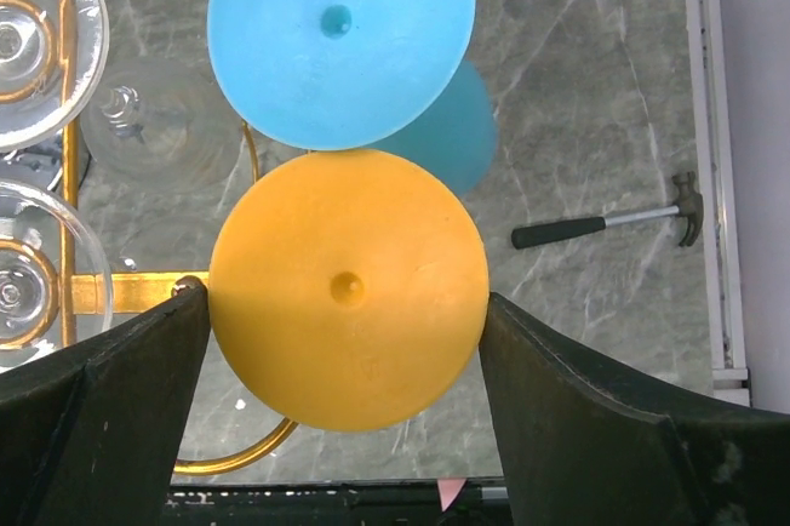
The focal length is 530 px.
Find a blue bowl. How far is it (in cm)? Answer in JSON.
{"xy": [341, 19], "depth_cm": 14.7}
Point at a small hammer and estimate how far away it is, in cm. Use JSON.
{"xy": [530, 235], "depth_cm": 47.0}
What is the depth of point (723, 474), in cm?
5.0
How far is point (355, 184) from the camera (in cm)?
13.9
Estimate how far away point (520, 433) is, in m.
0.106
